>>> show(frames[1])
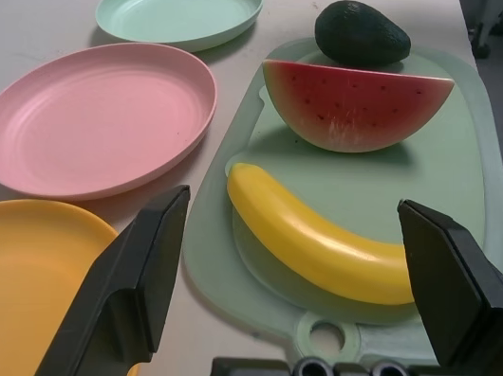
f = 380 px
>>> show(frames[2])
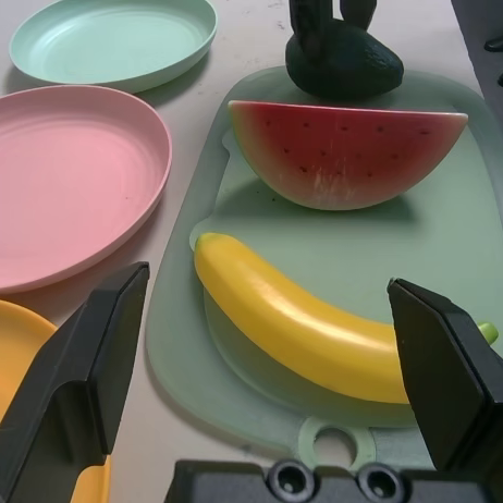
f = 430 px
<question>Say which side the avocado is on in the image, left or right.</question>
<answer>Right</answer>
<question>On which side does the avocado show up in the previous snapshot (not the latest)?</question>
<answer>Right</answer>
